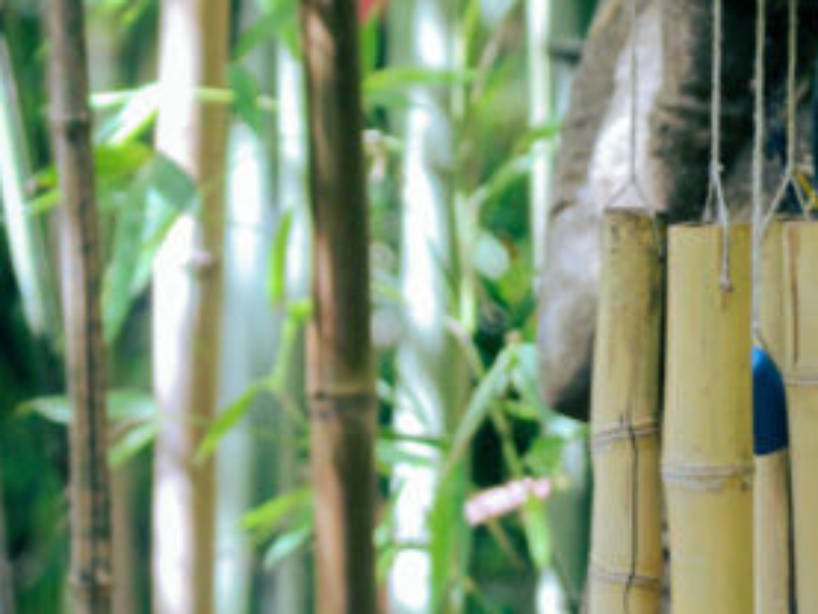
1. Compute the depth of the green leaf at 228,420 in camera coordinates.
1.76 metres
